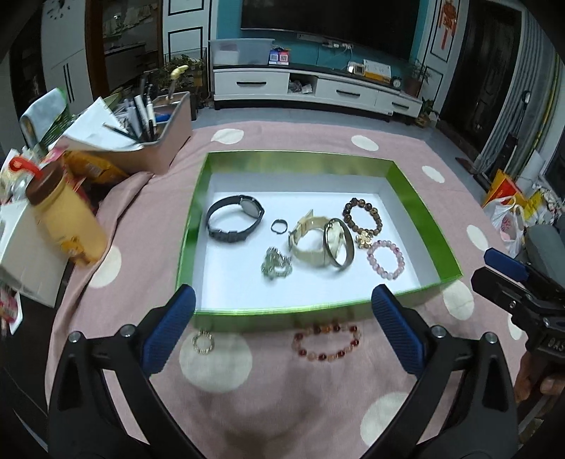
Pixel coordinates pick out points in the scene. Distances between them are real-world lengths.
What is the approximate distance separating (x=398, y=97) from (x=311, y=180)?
206.7 centimetres

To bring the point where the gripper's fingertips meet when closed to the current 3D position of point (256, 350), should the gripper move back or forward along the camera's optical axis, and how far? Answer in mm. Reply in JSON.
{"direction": "forward", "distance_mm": 53}

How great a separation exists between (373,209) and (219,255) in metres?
0.23

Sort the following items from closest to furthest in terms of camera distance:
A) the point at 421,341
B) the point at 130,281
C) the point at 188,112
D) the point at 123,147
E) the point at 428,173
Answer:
the point at 421,341
the point at 130,281
the point at 123,147
the point at 188,112
the point at 428,173

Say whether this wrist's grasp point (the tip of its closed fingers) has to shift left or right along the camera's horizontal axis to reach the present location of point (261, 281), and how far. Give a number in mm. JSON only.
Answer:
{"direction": "left", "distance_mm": 23}

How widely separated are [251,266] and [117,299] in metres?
0.17

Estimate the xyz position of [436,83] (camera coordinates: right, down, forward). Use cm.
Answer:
(184.9, -168.4, 167.6)

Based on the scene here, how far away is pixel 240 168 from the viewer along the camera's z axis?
285 millimetres

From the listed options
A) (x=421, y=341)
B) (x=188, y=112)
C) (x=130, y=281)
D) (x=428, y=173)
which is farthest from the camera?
(x=428, y=173)

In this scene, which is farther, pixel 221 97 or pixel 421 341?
pixel 221 97

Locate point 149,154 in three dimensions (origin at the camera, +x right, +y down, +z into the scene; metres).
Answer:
(-0.218, -0.115, 0.295)

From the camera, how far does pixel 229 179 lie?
29.6 centimetres

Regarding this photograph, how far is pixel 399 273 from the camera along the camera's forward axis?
9.76 inches

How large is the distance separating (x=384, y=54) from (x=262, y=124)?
2090 mm

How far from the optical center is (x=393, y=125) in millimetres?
1833

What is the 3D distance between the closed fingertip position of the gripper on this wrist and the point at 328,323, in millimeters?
100

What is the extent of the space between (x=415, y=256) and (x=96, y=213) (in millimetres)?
492

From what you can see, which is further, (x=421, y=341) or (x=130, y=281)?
(x=130, y=281)

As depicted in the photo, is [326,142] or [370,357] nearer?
[370,357]

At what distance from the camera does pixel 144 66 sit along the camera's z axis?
2228 millimetres

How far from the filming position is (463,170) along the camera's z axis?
150.7 cm

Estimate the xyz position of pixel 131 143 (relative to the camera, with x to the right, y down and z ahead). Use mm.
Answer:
(-245, -131, 273)

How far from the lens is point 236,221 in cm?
28.2

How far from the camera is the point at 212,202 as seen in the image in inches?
11.50

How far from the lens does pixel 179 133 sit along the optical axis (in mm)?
369

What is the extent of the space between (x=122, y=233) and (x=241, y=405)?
26.6 centimetres

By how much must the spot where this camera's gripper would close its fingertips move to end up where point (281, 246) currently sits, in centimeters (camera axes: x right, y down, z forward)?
(-0.1, -0.7, 13.4)
